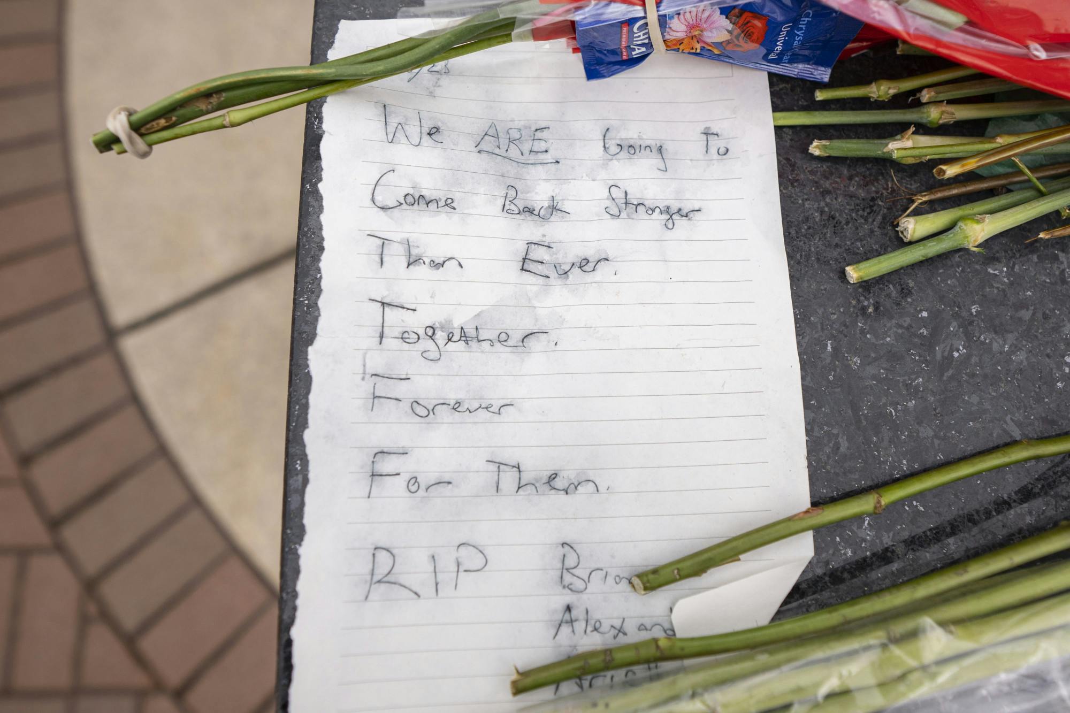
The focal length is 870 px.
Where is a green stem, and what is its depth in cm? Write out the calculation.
Location: (269, 90)
Edges: (93, 142), (510, 20)
Apparent span = sqrt((510 - 93)^2 + (142 - 20)^2) = 434 px
Real span: about 11.9 cm
Depth = focal length * real span / apparent span = 870 * 11.9 / 434 = 23.9 cm
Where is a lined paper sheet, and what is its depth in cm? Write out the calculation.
Location: (536, 368)
Edges: (450, 705), (611, 79)
Apparent span = sqrt((611 - 450)^2 + (705 - 79)^2) = 646 px
Real span: about 17.9 cm
Depth = focal length * real span / apparent span = 870 * 17.9 / 646 = 24.1 cm
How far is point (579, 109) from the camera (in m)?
0.263
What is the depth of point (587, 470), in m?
0.236
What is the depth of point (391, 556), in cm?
22.5
